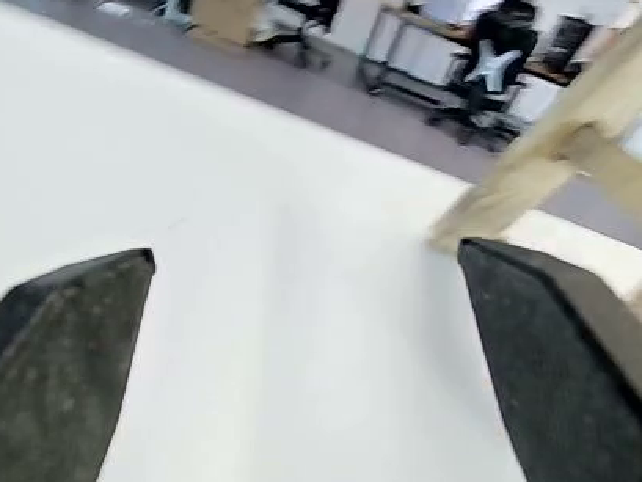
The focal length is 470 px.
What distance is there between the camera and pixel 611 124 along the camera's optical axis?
0.31 meters

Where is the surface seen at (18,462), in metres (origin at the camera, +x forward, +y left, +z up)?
(0.053, 0.035, -0.026)

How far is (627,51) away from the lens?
0.959 ft

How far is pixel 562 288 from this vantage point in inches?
2.75

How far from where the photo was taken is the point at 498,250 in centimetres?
8.7

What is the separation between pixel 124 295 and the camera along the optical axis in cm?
8.3

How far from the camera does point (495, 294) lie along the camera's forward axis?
0.09m

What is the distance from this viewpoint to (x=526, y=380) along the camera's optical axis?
76 millimetres

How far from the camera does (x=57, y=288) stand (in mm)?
64

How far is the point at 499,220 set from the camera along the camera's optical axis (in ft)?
1.18
